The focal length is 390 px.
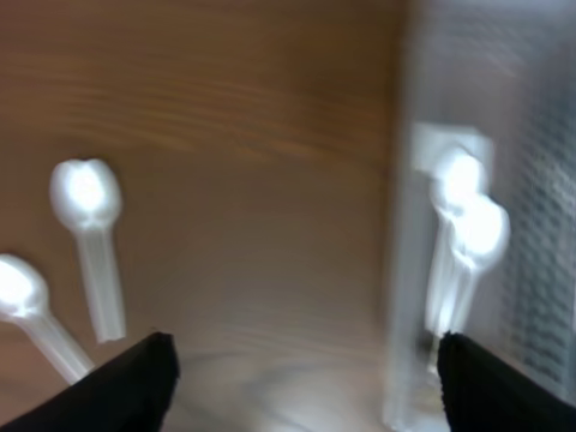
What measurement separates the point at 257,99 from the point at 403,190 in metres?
0.166

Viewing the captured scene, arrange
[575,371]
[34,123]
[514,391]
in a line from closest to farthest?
[514,391], [575,371], [34,123]

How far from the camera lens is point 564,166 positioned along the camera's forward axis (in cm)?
36.0

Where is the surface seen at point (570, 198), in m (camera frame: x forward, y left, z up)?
(0.358, -0.270, 0.017)

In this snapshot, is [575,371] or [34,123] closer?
[575,371]

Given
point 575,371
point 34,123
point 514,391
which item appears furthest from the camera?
point 34,123

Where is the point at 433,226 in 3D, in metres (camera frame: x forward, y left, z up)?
(0.366, -0.139, -0.010)

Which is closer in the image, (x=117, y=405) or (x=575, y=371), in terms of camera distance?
(x=117, y=405)

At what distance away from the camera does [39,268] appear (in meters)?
0.374

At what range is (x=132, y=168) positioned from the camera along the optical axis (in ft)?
1.241

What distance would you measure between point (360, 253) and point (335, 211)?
46 millimetres

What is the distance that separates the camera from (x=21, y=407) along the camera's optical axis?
1.210 ft

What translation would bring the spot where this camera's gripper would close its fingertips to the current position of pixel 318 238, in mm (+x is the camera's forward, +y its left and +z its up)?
(275, -26, 13)

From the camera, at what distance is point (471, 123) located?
369mm

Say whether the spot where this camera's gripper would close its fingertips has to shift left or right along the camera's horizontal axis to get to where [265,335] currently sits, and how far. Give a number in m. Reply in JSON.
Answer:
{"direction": "left", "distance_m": 0.023}

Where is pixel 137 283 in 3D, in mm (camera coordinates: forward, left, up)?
(372, 141, -64)

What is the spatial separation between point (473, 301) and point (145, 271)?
310 mm

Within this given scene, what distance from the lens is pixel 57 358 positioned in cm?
37.0

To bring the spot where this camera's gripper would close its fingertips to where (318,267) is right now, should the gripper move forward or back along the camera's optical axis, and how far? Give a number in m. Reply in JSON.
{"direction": "forward", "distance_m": 0.273}

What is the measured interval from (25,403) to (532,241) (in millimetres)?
499

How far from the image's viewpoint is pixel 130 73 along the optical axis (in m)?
0.384

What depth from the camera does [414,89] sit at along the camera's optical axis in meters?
0.375

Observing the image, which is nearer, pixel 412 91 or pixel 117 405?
pixel 117 405

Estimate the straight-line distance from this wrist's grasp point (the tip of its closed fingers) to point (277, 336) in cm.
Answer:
28.2

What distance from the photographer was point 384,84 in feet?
1.236

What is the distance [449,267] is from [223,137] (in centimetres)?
24.8

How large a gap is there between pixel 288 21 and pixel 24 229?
12.76 inches
